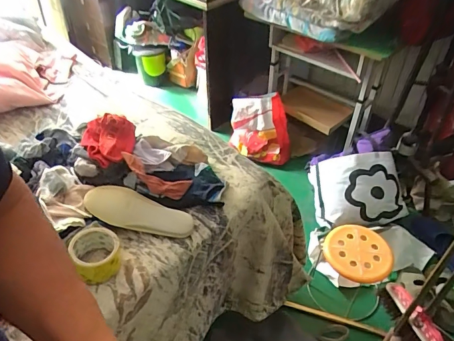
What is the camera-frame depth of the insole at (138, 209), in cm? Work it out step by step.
Edges: (83, 197), (194, 225)
True size across the line of sight ≈ 24.8 cm
Size in pixels = √((194 - 83)² + (225 - 197)²) = 114 px
Focal length ≈ 370 px
Depth = focal length · true size / size in pixels = 370 · 24.8 / 114 = 80.5 cm
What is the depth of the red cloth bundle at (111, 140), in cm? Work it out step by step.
Edges: (80, 141), (135, 141)
True size across the line of sight ≈ 12.7 cm
Size in pixels = 135 - 80 = 55 px
Depth = focal length · true size / size in pixels = 370 · 12.7 / 55 = 85.4 cm
